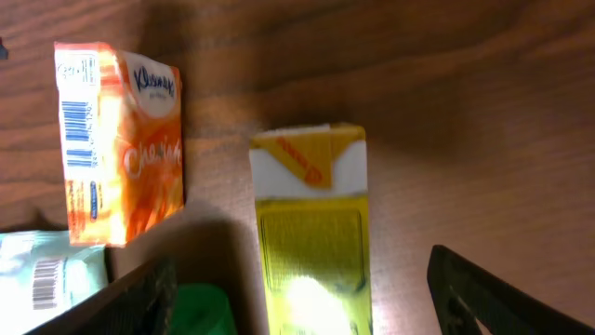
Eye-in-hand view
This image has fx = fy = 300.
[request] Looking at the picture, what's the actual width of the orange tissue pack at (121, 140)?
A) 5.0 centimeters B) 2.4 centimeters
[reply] A
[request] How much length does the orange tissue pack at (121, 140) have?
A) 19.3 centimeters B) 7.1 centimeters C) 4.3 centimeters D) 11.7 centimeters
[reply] B
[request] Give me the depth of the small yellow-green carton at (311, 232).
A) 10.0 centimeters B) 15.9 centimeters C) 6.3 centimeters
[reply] A
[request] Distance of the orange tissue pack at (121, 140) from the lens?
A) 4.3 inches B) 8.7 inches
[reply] A
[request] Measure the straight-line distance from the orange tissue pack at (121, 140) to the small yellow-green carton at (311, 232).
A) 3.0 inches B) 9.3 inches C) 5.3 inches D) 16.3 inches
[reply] A
